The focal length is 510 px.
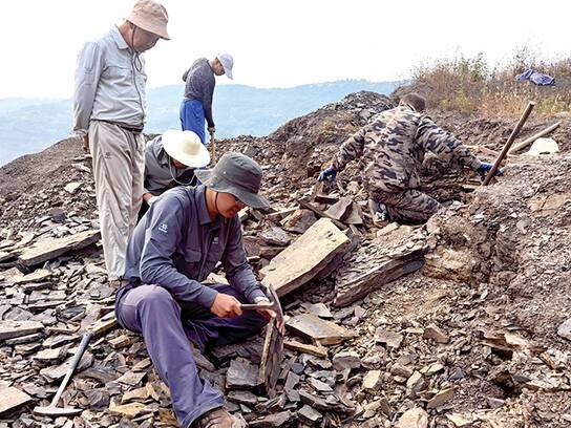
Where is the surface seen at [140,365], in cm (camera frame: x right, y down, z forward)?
(-101, 105, 351)

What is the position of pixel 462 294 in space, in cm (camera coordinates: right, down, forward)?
(147, 67, 432)

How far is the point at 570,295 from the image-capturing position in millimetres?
3644

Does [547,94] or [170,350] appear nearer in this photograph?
[170,350]

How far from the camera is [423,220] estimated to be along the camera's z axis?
591cm

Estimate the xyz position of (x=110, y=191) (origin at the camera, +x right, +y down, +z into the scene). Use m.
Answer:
(-1.52, -0.20, 4.42)

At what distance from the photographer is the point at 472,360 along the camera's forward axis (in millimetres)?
3732

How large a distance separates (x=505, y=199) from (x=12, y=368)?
428cm

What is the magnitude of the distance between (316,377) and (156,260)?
1444mm

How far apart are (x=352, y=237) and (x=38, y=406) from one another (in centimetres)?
317

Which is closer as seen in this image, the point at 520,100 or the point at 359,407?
the point at 359,407

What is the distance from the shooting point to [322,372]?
3.75 meters

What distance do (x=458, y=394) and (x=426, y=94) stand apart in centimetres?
875

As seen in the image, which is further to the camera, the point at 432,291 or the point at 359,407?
the point at 432,291

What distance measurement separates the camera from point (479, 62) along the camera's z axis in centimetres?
1203

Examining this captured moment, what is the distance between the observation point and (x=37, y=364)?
362 centimetres

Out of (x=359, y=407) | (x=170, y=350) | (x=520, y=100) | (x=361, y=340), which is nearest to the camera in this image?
(x=170, y=350)

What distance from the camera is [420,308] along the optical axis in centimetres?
434

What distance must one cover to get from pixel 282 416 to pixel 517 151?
552 cm

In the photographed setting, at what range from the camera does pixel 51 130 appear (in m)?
23.5

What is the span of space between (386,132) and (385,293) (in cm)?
198

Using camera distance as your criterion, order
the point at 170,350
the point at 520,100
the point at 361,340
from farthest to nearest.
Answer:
the point at 520,100
the point at 361,340
the point at 170,350

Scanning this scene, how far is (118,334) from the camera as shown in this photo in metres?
3.93
